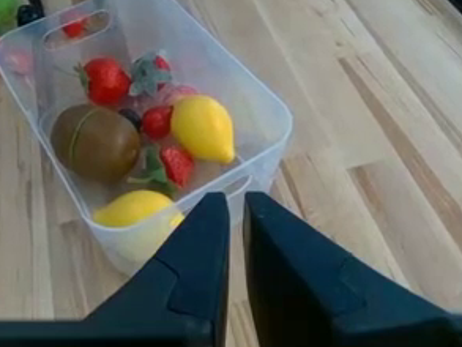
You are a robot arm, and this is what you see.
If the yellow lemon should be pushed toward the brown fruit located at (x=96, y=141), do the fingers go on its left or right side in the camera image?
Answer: right
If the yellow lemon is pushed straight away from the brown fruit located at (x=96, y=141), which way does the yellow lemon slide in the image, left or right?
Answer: right
